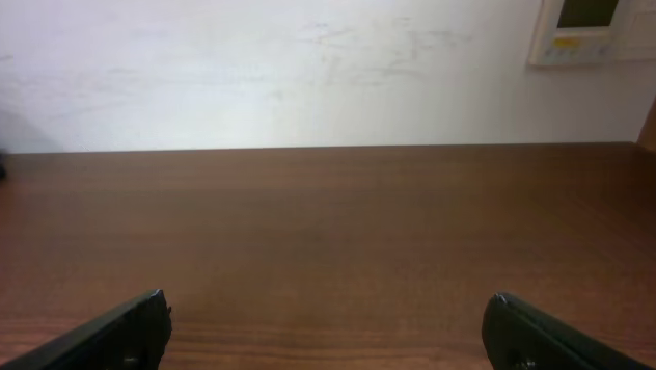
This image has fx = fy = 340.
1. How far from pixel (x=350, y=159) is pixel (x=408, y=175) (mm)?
107 mm
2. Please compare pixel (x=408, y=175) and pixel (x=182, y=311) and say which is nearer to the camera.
pixel (x=182, y=311)
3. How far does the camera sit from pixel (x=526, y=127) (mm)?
607 mm
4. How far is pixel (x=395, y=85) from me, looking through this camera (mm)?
571 mm
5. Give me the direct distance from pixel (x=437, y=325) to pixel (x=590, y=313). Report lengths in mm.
138 mm
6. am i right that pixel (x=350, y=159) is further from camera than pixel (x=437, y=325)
yes
